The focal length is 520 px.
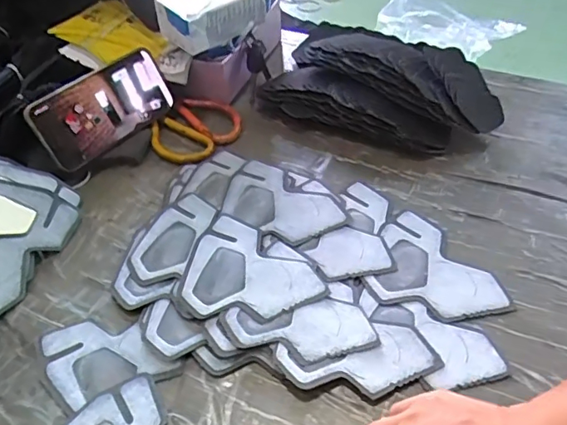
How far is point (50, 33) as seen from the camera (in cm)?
61.2

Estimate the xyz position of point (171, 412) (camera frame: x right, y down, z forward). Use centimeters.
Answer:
(-8.2, 14.8, 38.3)

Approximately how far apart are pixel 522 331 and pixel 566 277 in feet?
0.238

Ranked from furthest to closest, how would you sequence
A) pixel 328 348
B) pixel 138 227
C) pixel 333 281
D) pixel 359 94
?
pixel 359 94 > pixel 138 227 > pixel 333 281 > pixel 328 348

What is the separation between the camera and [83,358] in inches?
16.35

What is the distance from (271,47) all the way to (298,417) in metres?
0.481

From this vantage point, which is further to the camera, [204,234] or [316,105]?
[316,105]

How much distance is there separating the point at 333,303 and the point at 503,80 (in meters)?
0.395

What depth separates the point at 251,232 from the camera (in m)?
0.481

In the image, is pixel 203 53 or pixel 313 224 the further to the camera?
pixel 203 53

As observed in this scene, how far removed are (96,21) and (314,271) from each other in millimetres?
409

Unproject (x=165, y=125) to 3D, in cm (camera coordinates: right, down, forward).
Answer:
(-13.7, -10.1, 60.1)

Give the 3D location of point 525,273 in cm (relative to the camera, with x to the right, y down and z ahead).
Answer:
(21.1, 5.3, 45.2)

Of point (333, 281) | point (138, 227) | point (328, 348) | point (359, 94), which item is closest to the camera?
point (328, 348)

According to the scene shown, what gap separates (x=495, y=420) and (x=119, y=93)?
467 millimetres

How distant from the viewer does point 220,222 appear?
48.9 centimetres

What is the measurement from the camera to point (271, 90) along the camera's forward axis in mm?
594

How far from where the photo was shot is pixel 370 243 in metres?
0.472

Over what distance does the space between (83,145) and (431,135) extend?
364 mm

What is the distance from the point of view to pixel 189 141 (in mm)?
586

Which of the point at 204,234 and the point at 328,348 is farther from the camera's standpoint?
the point at 204,234

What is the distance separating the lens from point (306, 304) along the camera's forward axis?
425mm

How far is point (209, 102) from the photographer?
60.7 cm
